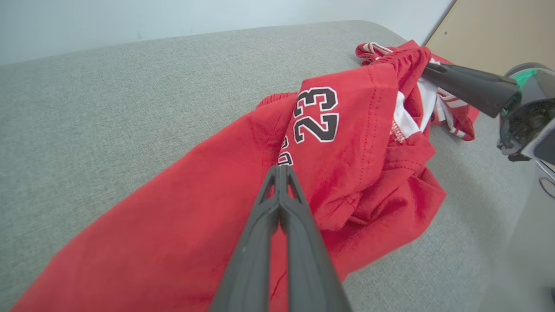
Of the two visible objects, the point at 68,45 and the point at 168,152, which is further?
the point at 68,45

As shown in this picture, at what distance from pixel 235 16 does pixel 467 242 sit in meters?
0.564

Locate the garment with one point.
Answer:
(182, 216)

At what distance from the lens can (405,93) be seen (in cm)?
15.5

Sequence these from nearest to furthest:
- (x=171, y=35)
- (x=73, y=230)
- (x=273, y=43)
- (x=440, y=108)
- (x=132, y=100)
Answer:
(x=73, y=230) → (x=132, y=100) → (x=440, y=108) → (x=273, y=43) → (x=171, y=35)

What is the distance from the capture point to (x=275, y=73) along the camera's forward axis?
25.9 centimetres

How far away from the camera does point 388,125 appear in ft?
0.422

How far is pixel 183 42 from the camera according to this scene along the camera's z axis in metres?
0.281

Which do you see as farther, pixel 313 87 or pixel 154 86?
pixel 154 86

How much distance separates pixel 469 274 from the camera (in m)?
0.172

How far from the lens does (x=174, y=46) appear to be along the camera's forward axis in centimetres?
27.0

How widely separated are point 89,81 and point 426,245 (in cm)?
34.5

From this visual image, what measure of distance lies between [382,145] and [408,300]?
4.78 inches

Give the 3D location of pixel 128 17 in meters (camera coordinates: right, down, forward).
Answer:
(-0.266, -0.239, 0.368)

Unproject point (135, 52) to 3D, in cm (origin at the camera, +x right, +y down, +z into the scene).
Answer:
(-16.8, -11.7, 24.7)

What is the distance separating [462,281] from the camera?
0.167 metres

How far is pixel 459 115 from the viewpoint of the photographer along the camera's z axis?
0.254 m

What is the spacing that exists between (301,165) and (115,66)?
23.4cm
